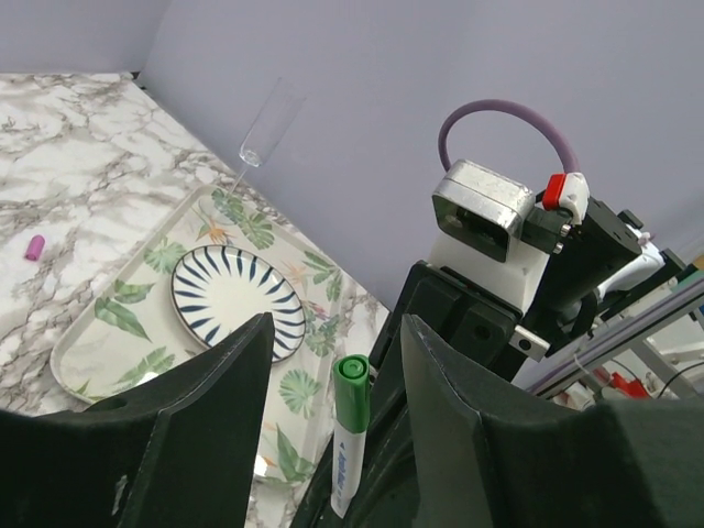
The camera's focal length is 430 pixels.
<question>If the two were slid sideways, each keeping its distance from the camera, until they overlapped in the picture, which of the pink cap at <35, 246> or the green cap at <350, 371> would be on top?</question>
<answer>the green cap</answer>
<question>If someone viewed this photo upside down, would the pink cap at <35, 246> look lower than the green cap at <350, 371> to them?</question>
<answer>yes</answer>
